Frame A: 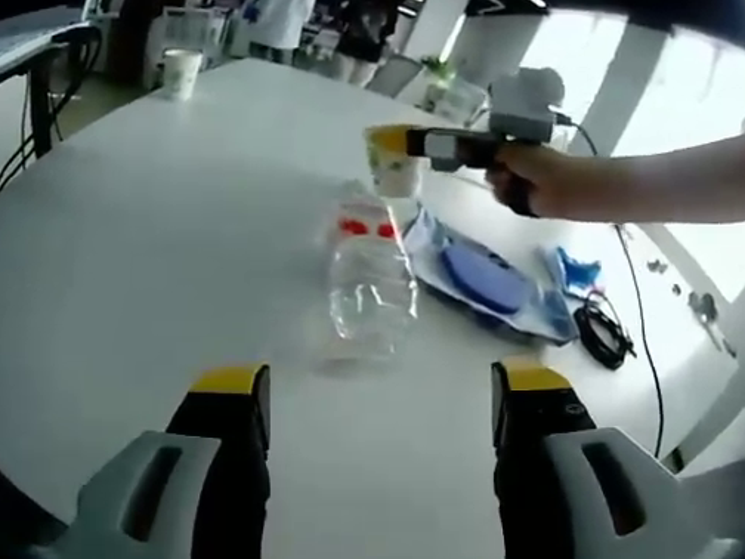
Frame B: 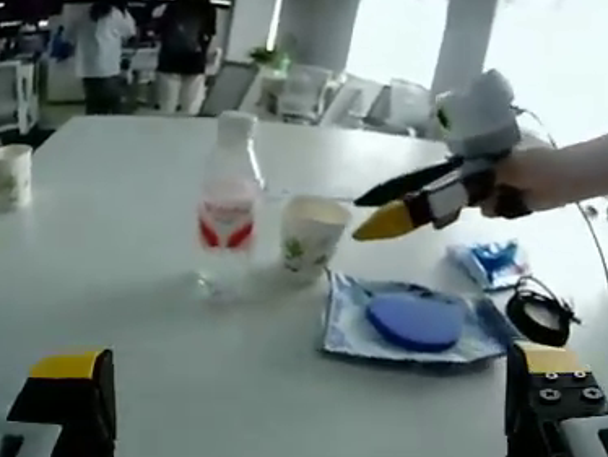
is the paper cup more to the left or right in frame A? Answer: left
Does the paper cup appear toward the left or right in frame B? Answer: left
